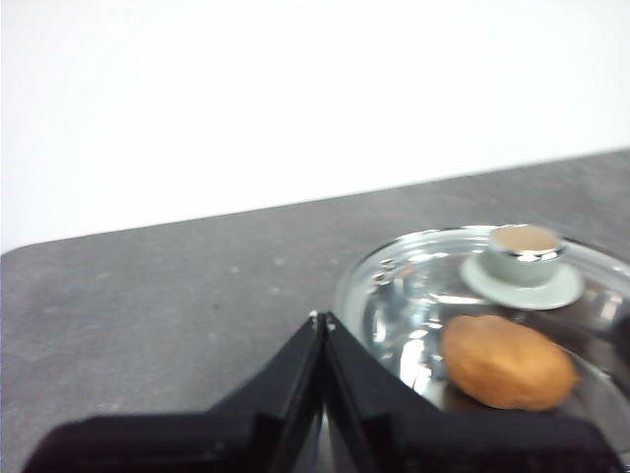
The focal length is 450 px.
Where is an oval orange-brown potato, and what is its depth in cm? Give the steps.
Location: (504, 364)
Edges: (491, 405), (522, 325)
Span in the image = sqrt((522 - 491)**2 + (405 - 325)**2) = 86 px
Physical span ~ 6.4 cm
Depth = focal length * physical span / span in the image = 450 * 6.4 / 86 = 33.5 cm
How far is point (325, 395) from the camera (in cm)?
11.5
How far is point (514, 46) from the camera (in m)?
0.80
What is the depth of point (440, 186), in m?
0.85
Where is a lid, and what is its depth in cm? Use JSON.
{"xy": [399, 296], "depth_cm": 37.3}
